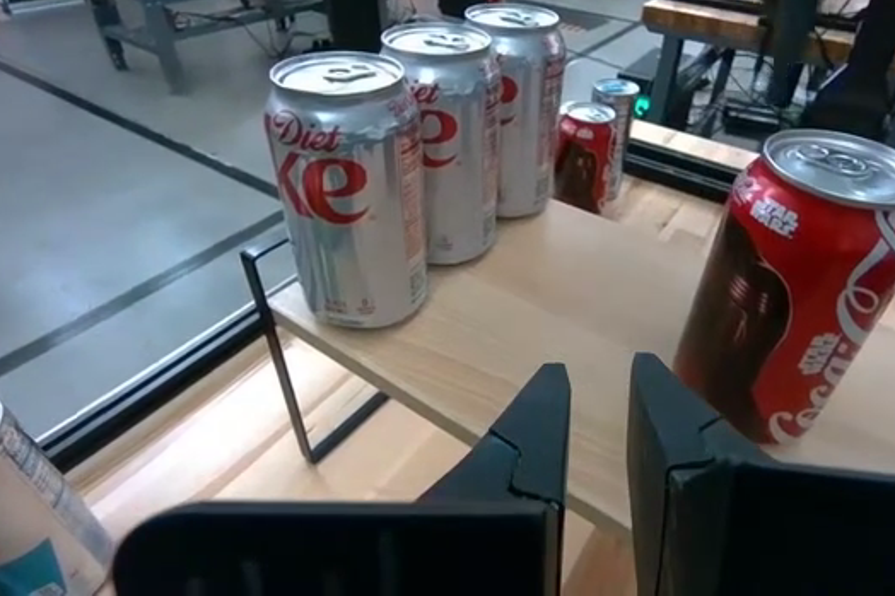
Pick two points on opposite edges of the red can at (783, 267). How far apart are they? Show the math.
Actual size ≈ 6.8 cm
Endpoints: (719, 227), (873, 325)
Size in pixels = sqrt((873 - 719)^2 + (325 - 227)^2) = 183 px
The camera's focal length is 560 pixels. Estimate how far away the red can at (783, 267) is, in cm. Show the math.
Distance = focal length * actual size / size in pixels = 560 * 6.8 / 183 = 20.8 cm
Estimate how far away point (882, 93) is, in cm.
54.9
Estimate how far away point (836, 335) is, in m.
0.209
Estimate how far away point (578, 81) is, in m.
3.176
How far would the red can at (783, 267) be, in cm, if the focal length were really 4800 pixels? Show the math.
Distance = focal length * actual size / size in pixels = 4800 * 6.8 / 183 = 178.4 cm
